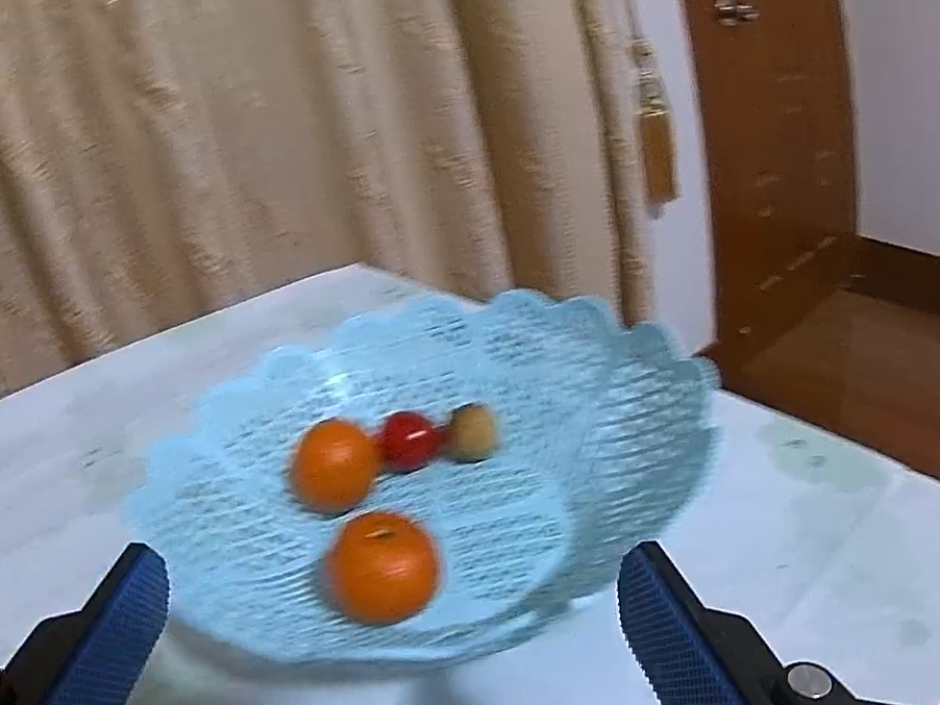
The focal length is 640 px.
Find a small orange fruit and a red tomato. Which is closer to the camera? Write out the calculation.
Small orange fruit: pixel (385, 560), depth ≈ 20.0 cm
Red tomato: pixel (407, 437), depth ≈ 28.1 cm
Depths: 20.0 < 28.1
Closer: small orange fruit
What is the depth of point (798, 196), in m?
1.53
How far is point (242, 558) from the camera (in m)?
0.24
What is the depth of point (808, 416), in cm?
137.7
